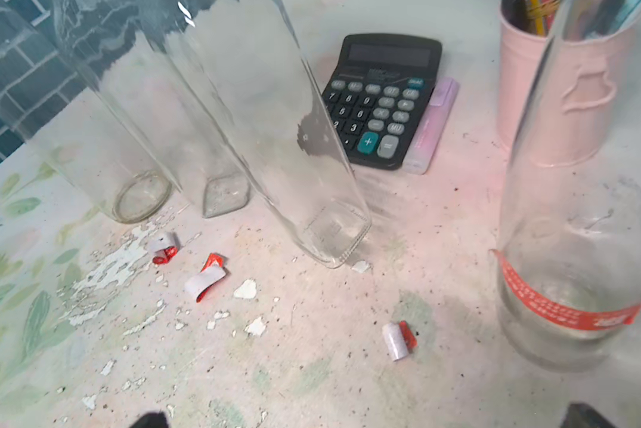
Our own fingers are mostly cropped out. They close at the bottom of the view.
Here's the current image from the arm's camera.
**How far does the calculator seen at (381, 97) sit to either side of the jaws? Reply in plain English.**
Should be 2.5 cm right.

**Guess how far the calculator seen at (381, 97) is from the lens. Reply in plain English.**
Somewhere near 42.9 cm.

